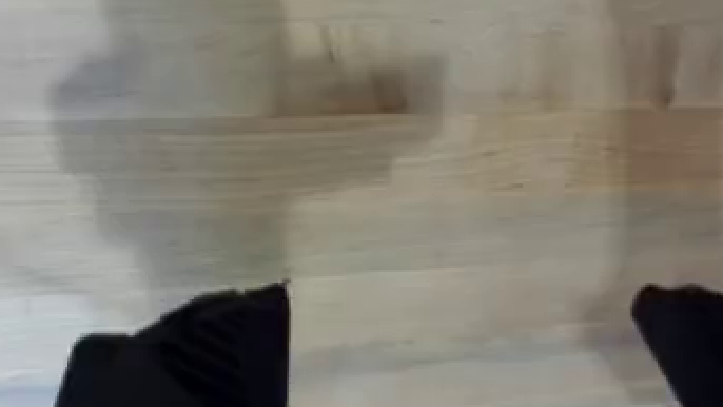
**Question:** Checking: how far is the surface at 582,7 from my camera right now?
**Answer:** 433mm

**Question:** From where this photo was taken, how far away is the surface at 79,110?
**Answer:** 362mm

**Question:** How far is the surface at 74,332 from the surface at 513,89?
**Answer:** 272mm

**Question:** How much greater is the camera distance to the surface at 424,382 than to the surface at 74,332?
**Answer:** 85mm

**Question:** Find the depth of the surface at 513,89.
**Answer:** 435mm

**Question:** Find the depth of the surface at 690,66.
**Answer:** 467mm

